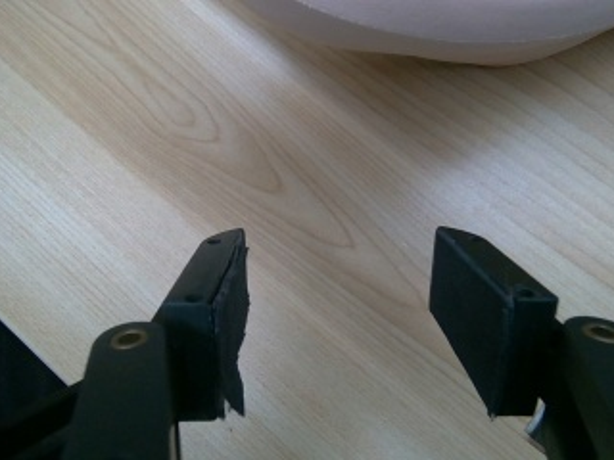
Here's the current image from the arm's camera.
Distance between pixel column 181, row 230 and pixel column 478, row 75 please
Use centimetres. 15.1 cm
Distance between pixel column 70, row 324 and pixel column 25, row 374 please
Use centimetres. 3.0 cm
Distance between pixel column 363, row 152 and pixel column 490, row 165 please
Use centimetres. 5.6 cm
what depth is pixel column 70, row 324 at
Use centimetres. 17.4 cm
Along the viewing direction, how far away is pixel column 181, row 230? Use centimetres. 18.0 cm
Find the distance between pixel column 478, row 75 and the camera. Use centimetres. 19.0 cm
